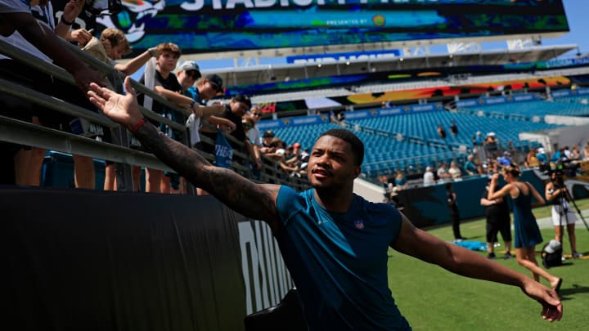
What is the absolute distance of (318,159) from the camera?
7.94ft

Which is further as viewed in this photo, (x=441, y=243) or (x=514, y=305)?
(x=514, y=305)

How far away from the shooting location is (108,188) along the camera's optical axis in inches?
147

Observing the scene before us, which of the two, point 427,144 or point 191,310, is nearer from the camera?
point 191,310

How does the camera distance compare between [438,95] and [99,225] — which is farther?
[438,95]

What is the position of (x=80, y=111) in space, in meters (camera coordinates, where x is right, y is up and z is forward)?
(-1.20, 0.30, 2.67)

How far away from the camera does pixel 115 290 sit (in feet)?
7.09

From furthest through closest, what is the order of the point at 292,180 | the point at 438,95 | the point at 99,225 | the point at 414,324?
the point at 438,95 > the point at 292,180 > the point at 414,324 > the point at 99,225

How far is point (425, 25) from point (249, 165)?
117 feet

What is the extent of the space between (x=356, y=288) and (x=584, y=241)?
10.5 metres

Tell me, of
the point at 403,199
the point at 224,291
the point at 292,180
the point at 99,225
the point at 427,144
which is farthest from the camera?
the point at 427,144

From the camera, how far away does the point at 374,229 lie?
2.43 meters

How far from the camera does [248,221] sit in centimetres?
498

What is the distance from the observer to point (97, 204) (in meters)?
2.17

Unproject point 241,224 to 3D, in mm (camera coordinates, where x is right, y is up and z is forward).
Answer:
(-518, -578, 4691)

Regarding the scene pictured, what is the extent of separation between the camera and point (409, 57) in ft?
158

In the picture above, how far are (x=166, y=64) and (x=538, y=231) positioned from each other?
19.8 feet

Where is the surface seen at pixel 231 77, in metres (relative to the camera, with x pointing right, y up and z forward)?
(-6.11, 8.51, 46.06)

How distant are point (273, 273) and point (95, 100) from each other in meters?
3.88

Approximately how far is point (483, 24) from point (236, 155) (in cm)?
3931

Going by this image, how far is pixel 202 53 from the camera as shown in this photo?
34.4 m

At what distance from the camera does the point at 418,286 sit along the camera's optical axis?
26.1 feet

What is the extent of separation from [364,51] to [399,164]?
86.7 ft
